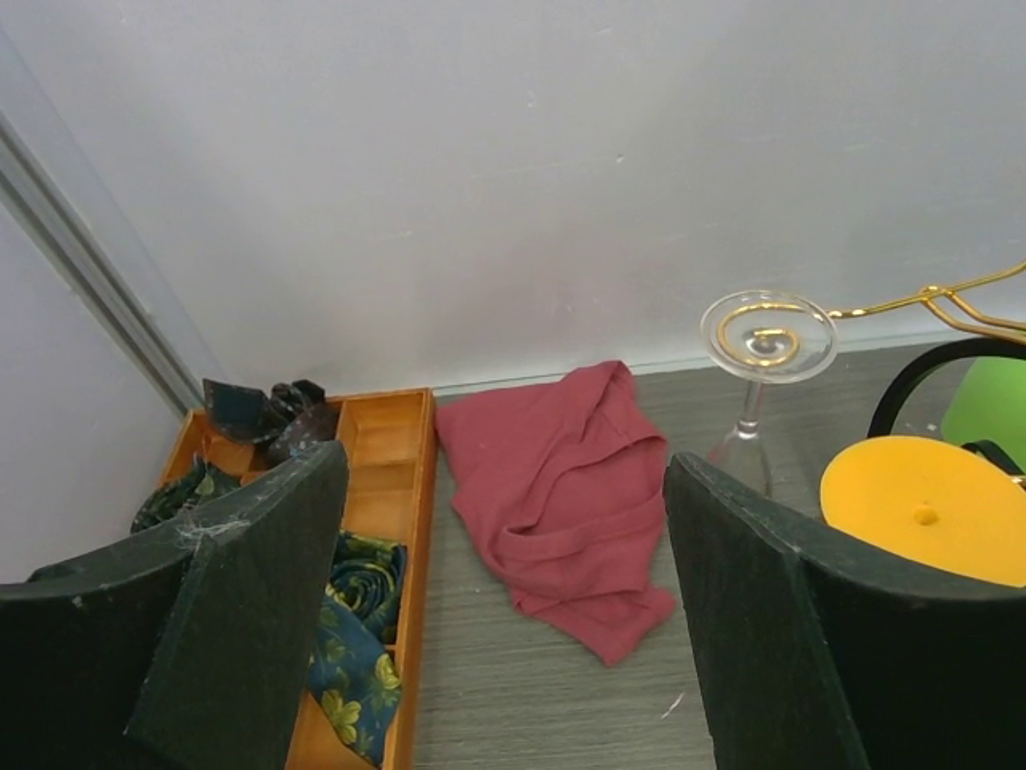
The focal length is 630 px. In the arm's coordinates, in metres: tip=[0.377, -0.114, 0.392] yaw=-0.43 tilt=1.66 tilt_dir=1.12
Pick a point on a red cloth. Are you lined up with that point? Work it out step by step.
Red cloth: pixel (561, 498)
Where the gripper would land if lowered vertically: below the image
Offset right in the image ≈ 0.004 m
Offset up in the image ≈ 0.225 m
Image right, in the arm's axes = (cos(yaw), sin(yaw)) = (cos(-0.43), sin(-0.43)) = (0.909, -0.417)
Image up, in the arm's axes = (-sin(yaw), cos(yaw)) = (0.417, 0.909)
Move = offset right · image right + offset up · image up = 0.004 · (0.909, -0.417) + 0.225 · (0.417, 0.909) = (0.097, 0.203) m
New position = tip + move = (0.377, -0.114) + (0.097, 0.203) = (0.474, 0.089) m
Distance to move = √(0.097² + 0.203²) = 0.225 m
Lined up (within 0.02 m)? 0.225 ≥ 0.02, so no
